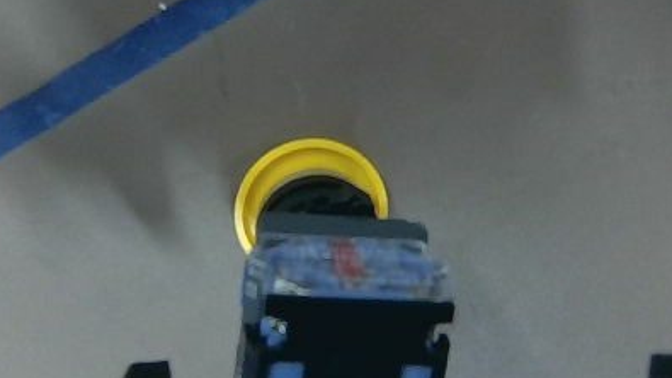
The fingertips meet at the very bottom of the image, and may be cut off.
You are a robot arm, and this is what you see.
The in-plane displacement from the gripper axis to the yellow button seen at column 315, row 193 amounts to 0.02 m left and 0.03 m up.
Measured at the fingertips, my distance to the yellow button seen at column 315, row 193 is 0.04 m.
